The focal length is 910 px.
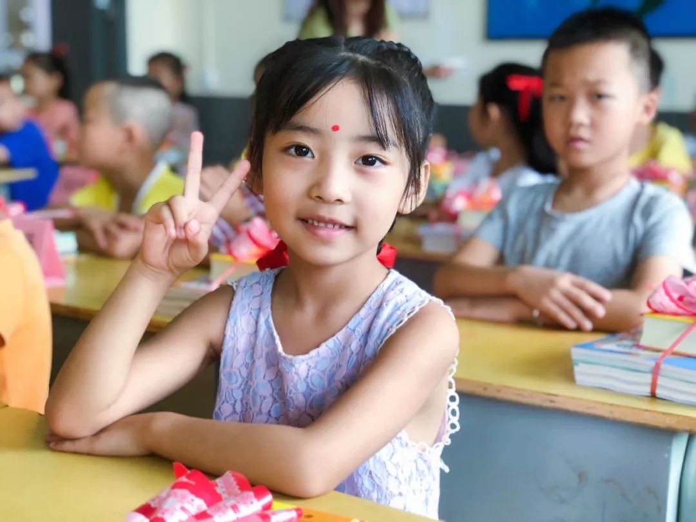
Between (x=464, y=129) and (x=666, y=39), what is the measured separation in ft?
4.87

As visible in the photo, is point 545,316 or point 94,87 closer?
point 545,316

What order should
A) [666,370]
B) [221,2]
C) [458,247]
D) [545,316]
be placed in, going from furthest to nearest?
[221,2] > [458,247] > [545,316] > [666,370]

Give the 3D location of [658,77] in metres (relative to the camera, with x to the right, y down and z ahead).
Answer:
(0.74, -0.44, 2.19)

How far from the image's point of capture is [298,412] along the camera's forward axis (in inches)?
49.2

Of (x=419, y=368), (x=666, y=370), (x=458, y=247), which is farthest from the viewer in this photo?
(x=458, y=247)

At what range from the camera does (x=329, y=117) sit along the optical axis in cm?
114

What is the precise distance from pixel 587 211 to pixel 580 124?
20 cm

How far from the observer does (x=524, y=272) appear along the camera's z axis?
6.44 ft

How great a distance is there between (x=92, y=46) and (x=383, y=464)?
22.9 ft

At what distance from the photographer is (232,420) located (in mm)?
1310

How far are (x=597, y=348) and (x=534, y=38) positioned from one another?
5144mm

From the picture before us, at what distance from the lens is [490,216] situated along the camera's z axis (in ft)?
7.58

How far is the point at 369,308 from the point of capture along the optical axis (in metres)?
1.24

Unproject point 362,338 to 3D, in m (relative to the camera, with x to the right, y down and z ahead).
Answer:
(0.02, 0.10, 1.22)

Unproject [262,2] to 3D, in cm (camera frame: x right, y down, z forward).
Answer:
(-69, -209, 742)

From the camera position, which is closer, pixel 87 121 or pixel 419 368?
pixel 419 368

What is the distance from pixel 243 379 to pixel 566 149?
111cm

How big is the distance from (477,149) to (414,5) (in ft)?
3.93

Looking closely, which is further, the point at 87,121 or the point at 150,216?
the point at 87,121

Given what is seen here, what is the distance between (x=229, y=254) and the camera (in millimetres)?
2117

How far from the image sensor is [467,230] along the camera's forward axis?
298 cm

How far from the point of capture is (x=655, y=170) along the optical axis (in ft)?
13.4
